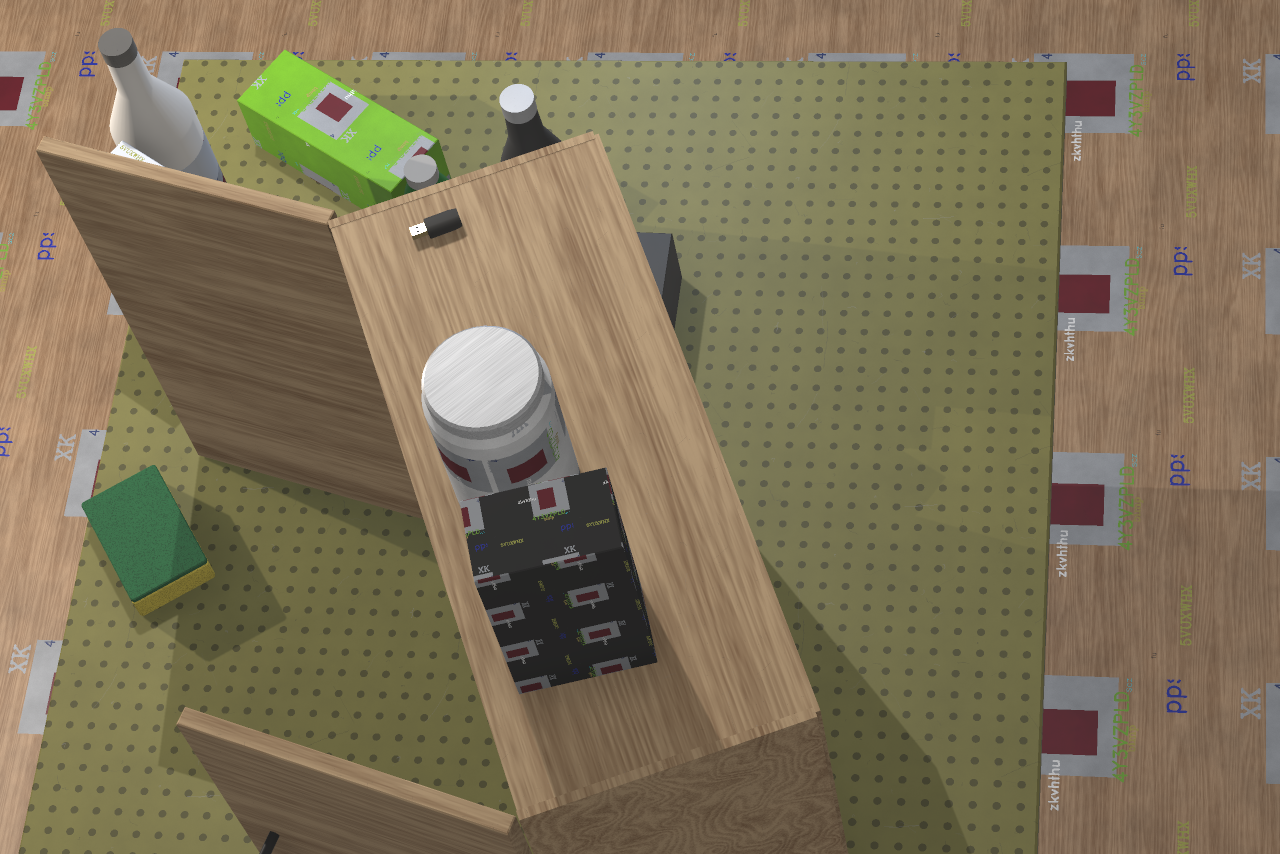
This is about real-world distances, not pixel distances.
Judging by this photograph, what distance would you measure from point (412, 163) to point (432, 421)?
0.764m

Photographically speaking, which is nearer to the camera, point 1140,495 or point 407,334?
point 407,334

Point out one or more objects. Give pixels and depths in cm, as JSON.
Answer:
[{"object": "plug", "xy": [437, 225], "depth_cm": 221.4}]

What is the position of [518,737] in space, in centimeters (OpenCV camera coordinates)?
(-8.1, 20.7, 201.8)

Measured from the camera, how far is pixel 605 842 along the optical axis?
81.15 inches

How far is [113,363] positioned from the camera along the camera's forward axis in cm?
366.0

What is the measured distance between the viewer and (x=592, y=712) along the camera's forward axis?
2020 millimetres

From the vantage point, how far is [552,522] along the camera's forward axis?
6.232 ft

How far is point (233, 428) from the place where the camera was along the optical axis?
2.647m

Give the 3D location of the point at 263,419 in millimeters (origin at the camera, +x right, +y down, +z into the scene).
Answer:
(-323, -6, 2605)

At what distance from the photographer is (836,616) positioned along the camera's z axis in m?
2.572

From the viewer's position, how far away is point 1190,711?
3258 mm

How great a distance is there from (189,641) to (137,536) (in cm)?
10.5

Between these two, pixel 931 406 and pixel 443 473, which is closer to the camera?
pixel 443 473

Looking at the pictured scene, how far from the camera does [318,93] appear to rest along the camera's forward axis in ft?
9.261

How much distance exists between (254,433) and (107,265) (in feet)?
0.831

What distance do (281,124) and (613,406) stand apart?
0.792 meters
